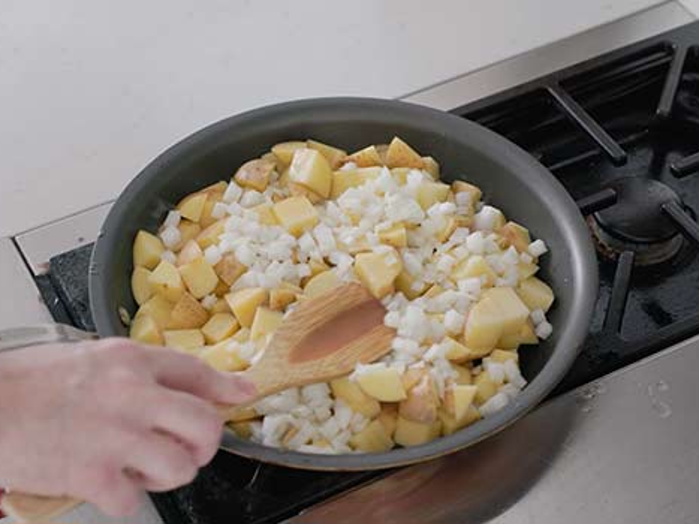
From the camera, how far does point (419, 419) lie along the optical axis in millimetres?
870

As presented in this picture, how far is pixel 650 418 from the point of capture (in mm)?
946

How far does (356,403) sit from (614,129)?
473 millimetres

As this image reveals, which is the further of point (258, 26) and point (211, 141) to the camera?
point (258, 26)

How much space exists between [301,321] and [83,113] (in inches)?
17.7

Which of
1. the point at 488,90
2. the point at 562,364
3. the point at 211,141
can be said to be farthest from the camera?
the point at 488,90

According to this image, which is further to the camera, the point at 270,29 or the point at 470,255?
the point at 270,29

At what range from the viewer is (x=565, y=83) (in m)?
1.20

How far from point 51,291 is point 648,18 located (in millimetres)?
716

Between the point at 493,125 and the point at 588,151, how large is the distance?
0.32ft

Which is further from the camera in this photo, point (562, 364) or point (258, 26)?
point (258, 26)

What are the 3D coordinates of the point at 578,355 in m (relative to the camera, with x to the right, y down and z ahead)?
(0.18, 0.07, 0.94)

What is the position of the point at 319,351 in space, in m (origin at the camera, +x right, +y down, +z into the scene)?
(-0.02, 0.07, 0.90)

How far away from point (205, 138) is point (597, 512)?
1.49ft

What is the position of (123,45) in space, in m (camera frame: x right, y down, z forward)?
(-0.25, -0.24, 1.29)

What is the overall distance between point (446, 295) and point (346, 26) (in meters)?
0.48

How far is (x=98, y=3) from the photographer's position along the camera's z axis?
133 centimetres

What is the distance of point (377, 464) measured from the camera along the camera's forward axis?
0.81m

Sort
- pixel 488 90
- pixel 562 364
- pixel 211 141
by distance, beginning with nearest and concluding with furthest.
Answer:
pixel 562 364 → pixel 211 141 → pixel 488 90

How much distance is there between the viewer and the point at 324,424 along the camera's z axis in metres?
0.89

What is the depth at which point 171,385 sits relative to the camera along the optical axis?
2.41 ft

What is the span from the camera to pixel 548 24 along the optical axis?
1330 millimetres

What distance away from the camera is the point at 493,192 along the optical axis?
41.3 inches
